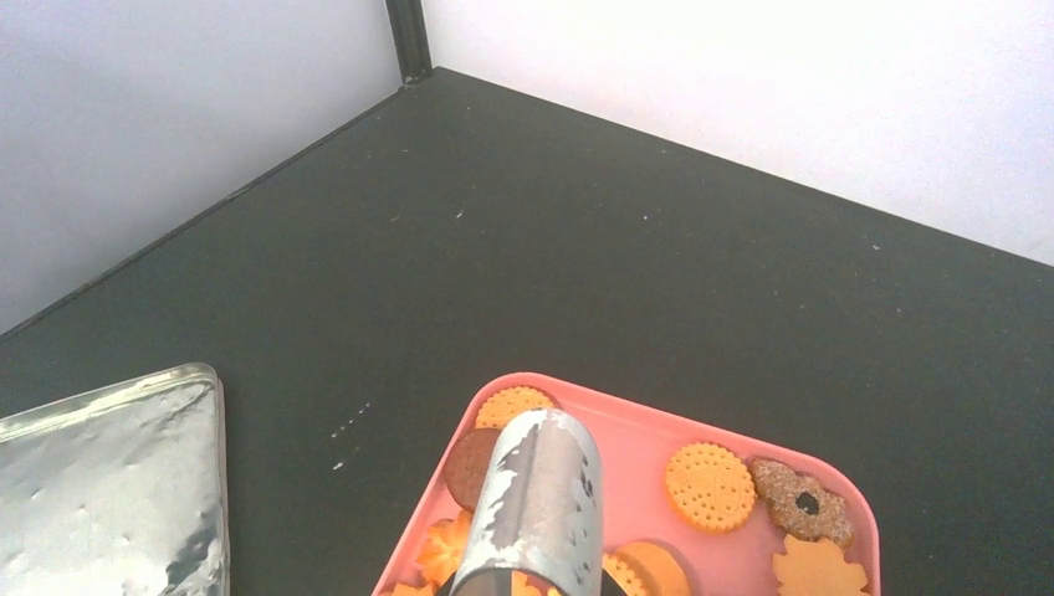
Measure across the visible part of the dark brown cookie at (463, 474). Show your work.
Real size ≈ 3.8 cm
Opposite edges: (455, 500), (478, 429)
Apparent size = sqrt((478 - 455)^2 + (500 - 429)^2) = 75 px
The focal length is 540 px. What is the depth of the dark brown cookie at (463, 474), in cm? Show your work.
Depth = focal length * real size / apparent size = 540 * 3.8 / 75 = 27.4 cm
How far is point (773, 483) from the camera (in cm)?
28.0
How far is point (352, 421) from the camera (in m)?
0.330
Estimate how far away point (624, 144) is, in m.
0.514
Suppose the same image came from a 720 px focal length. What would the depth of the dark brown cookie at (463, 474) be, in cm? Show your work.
Depth = focal length * real size / apparent size = 720 * 3.8 / 75 = 36.5 cm
